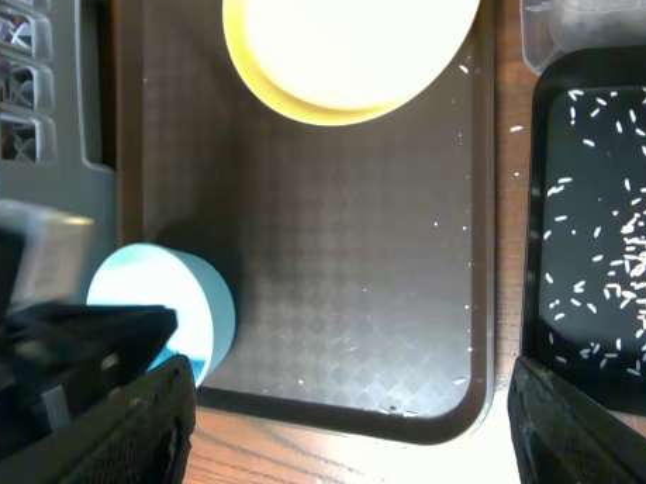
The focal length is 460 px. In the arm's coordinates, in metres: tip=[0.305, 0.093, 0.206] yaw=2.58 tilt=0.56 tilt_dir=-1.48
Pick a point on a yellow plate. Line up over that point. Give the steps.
Yellow plate: pixel (442, 35)
Going straight down, the gripper lands at: (465, 286)
Gap right in the picture ~ -0.014 m
Gap up in the picture ~ 0.159 m
Picture right, in the arm's axes = (cos(yaw), sin(yaw)) = (cos(2.58), sin(2.58)) = (-0.846, 0.533)
Picture up, in the arm's axes = (-sin(yaw), cos(yaw)) = (-0.533, -0.846)
Move = gap right * picture right + gap up * picture up = -0.014 * (-0.846, 0.533) + 0.159 * (-0.533, -0.846) = (-0.073, -0.142) m
New position = tip + move = (0.305, 0.093) + (-0.073, -0.142) = (0.232, -0.049) m
Distance to move = sqrt((-0.073)**2 + (-0.142)**2) = 0.160 m
Lined up already (within 0.02 m)? 0.160 >= 0.02, so no
